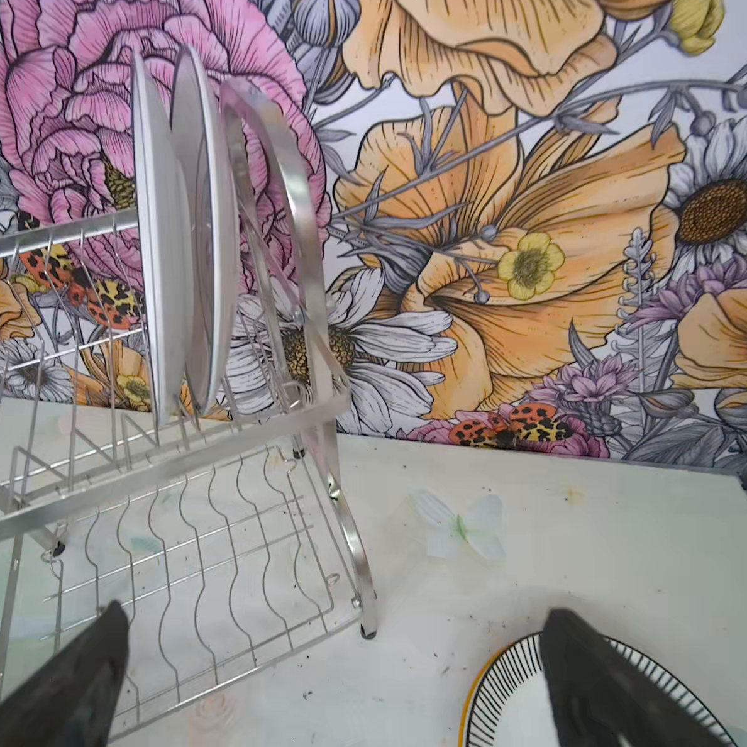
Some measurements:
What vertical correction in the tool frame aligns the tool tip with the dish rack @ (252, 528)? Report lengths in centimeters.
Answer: 28.1 cm down
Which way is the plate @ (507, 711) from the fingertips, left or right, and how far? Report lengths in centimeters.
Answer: 14.7 cm right
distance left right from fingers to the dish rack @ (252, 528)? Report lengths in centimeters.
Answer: 9.4 cm left
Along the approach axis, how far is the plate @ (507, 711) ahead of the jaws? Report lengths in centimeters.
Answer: 13.9 cm
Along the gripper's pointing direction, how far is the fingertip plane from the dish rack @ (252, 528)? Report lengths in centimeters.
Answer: 32.9 cm
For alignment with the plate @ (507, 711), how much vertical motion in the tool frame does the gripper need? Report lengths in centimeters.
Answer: 29.2 cm down
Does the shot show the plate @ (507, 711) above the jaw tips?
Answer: no
